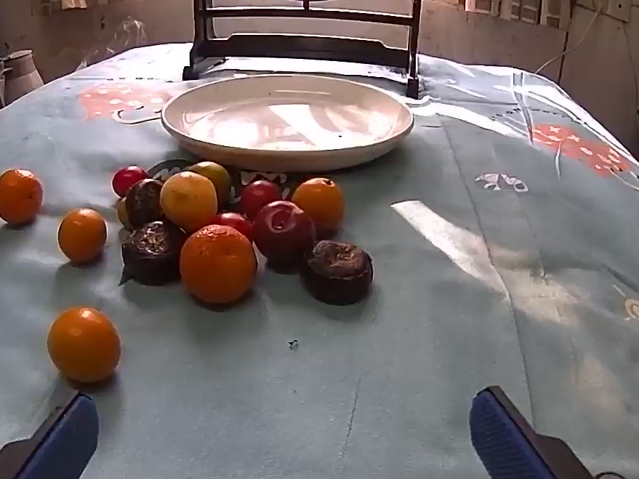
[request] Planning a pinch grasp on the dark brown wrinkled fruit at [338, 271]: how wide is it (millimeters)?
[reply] approx. 41 millimeters
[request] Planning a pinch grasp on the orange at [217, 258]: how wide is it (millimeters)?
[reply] approx. 43 millimeters
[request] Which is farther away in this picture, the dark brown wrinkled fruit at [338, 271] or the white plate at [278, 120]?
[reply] the white plate
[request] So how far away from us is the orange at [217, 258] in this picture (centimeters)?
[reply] approx. 24.0 centimeters
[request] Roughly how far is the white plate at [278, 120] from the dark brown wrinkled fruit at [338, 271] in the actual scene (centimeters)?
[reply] approx. 27.8 centimeters
